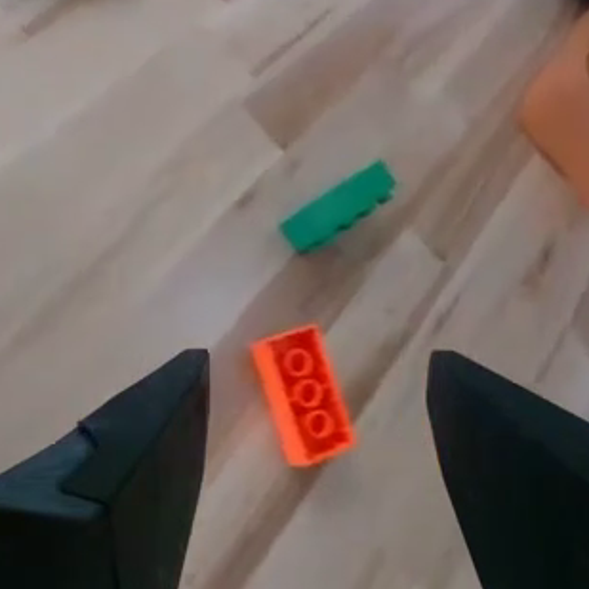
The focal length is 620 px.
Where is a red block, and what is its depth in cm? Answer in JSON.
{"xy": [300, 395], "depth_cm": 32.0}
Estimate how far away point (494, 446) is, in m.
0.082
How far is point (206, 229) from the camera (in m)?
0.338
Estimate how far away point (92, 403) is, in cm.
29.2
